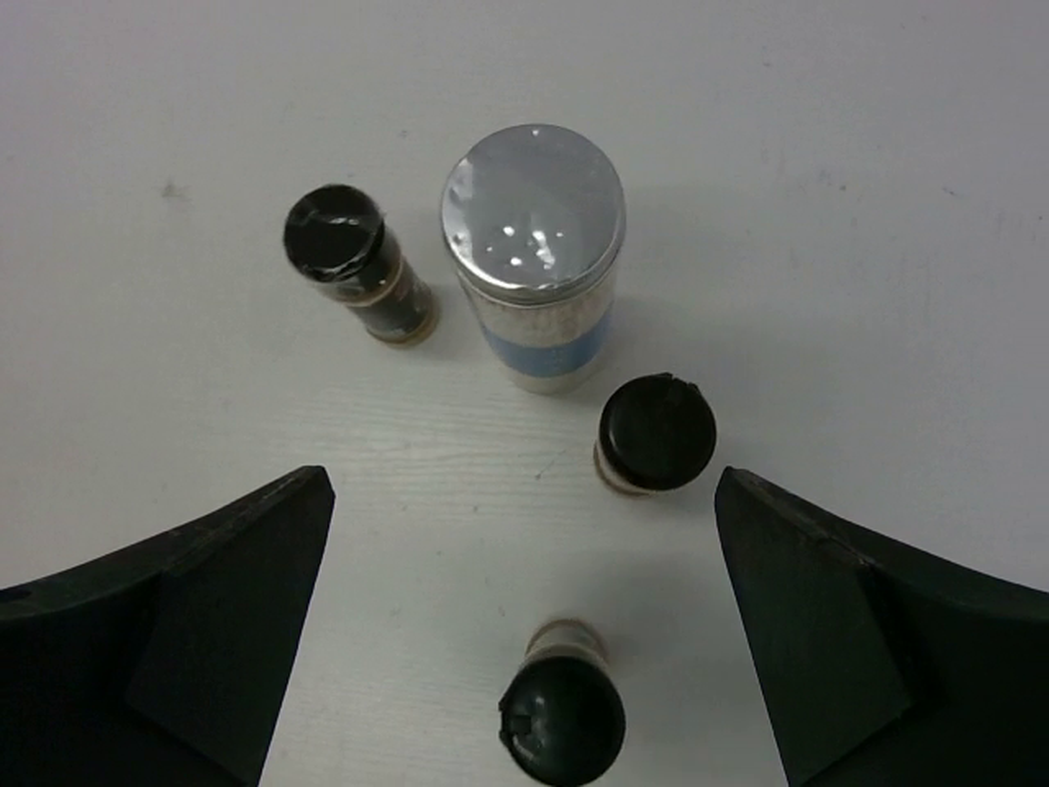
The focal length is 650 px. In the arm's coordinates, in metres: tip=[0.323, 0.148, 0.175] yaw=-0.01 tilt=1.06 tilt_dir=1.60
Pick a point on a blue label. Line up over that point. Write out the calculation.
Blue label: pixel (536, 361)
Where the gripper would land: (551, 504)
Error right in the picture ≈ -0.003 m
Error up in the picture ≈ 0.056 m
Picture right, in the arm's axes = (cos(yaw), sin(yaw)) = (cos(-0.01), sin(-0.01)) = (1.000, -0.010)
Picture up, in the arm's axes = (-sin(yaw), cos(yaw)) = (0.010, 1.000)
Move = error right · picture right + error up · picture up = -0.003 · (1.000, -0.010) + 0.056 · (0.010, 1.000) = (-0.002, 0.056) m
Target = tip + move = (0.323, 0.148) + (-0.002, 0.056) = (0.321, 0.204) m
Length of the move = √((-0.002)² + 0.056²) = 0.056 m
Lined up before moving (within 0.02 m)? 0.056 ≥ 0.02, so no
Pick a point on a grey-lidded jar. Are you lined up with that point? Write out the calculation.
Grey-lidded jar: pixel (533, 209)
Where the gripper would land: (551, 504)
Error right in the picture ≈ 0.002 m
Error up in the picture ≈ 0.083 m
Picture right, in the arm's axes = (cos(yaw), sin(yaw)) = (cos(-0.01), sin(-0.01)) = (1.000, -0.010)
Picture up, in the arm's axes = (-sin(yaw), cos(yaw)) = (0.010, 1.000)
Move = error right · picture right + error up · picture up = 0.002 · (1.000, -0.010) + 0.083 · (0.010, 1.000) = (0.003, 0.083) m
Target = tip + move = (0.323, 0.148) + (0.003, 0.083) = (0.326, 0.231) m
Length of the move = √(0.003² + 0.083²) = 0.083 m
Lined up (within 0.02 m)? 0.083 ≥ 0.02, so no
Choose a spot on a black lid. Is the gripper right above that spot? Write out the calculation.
Black lid: pixel (658, 435)
Where the gripper would land: (551, 504)
Error right in the picture ≈ 0.041 m
Error up in the picture ≈ 0.020 m
Picture right, in the arm's axes = (cos(yaw), sin(yaw)) = (cos(-0.01), sin(-0.01)) = (1.000, -0.010)
Picture up, in the arm's axes = (-sin(yaw), cos(yaw)) = (0.010, 1.000)
Move = error right · picture right + error up · picture up = 0.041 · (1.000, -0.010) + 0.020 · (0.010, 1.000) = (0.041, 0.020) m
Target = tip + move = (0.323, 0.148) + (0.041, 0.020) = (0.364, 0.168) m
Length of the move = √(0.041² + 0.020²) = 0.046 m
Lined up (within 0.02 m)? 0.046 ≥ 0.02, so no
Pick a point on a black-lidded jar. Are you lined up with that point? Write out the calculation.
Black-lidded jar: pixel (340, 245)
Where the gripper would land: (551, 504)
Error right in the picture ≈ -0.075 m
Error up in the picture ≈ 0.094 m
Picture right, in the arm's axes = (cos(yaw), sin(yaw)) = (cos(-0.01), sin(-0.01)) = (1.000, -0.010)
Picture up, in the arm's axes = (-sin(yaw), cos(yaw)) = (0.010, 1.000)
Move = error right · picture right + error up · picture up = -0.075 · (1.000, -0.010) + 0.094 · (0.010, 1.000) = (-0.074, 0.095) m
Target = tip + move = (0.323, 0.148) + (-0.074, 0.095) = (0.249, 0.243) m
Length of the move = √((-0.074)² + 0.095²) = 0.120 m
Lined up (within 0.02 m)? 0.120 ≥ 0.02, so no
